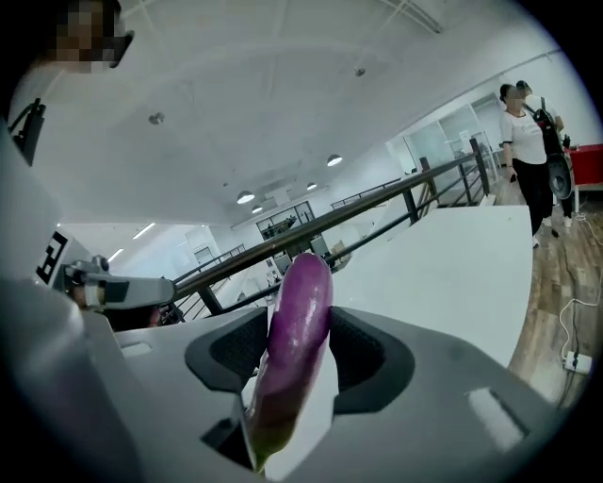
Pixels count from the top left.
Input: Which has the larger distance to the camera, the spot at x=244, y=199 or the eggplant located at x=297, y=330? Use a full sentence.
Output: Comparing the spot at x=244, y=199 with the eggplant located at x=297, y=330, the object at greater depth is the spot at x=244, y=199.
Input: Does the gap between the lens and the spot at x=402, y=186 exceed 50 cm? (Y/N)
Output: Y
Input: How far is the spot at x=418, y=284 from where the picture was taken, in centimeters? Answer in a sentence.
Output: The distance between the camera and the spot at x=418, y=284 comes out to 33.3 cm.
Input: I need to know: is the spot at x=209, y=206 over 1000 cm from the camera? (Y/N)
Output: N
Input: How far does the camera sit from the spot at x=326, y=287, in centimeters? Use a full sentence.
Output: The estimated depth of the spot at x=326, y=287 from the camera is 10.6 cm.
